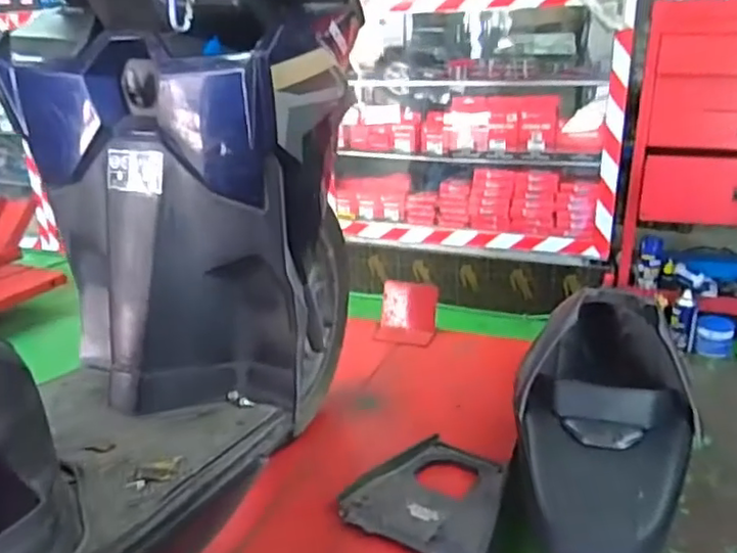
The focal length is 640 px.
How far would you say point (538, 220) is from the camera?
6.990 ft

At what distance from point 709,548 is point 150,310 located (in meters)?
1.079

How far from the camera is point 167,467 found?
2.320 ft

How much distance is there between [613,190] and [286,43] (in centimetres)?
140.3

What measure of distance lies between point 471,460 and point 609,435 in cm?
26.5

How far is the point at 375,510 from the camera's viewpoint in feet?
3.511

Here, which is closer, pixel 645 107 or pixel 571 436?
pixel 571 436

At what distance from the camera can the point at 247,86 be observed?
71.1 centimetres

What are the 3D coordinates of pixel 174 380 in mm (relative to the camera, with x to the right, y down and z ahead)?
(-264, 142, 878)

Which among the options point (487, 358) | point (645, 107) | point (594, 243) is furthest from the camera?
point (594, 243)

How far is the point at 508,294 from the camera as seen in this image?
219.5 cm

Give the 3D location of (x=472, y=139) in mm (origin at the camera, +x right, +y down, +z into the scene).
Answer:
(344, -452, 2123)

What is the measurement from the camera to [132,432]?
798mm

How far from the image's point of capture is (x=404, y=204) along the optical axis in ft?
7.493

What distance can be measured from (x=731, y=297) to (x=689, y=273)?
145 mm

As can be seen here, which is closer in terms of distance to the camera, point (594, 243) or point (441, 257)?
point (594, 243)

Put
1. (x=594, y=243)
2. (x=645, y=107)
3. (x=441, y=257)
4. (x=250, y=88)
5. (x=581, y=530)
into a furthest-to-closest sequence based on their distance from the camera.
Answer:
(x=441, y=257)
(x=594, y=243)
(x=645, y=107)
(x=581, y=530)
(x=250, y=88)

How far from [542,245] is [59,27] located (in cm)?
163.1

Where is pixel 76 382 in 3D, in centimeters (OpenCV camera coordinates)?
(-42.5, 15.5, 93.8)

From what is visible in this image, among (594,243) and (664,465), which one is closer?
(664,465)

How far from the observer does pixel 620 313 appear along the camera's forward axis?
132.0cm

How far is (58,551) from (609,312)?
108.2cm

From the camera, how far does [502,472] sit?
1171 mm
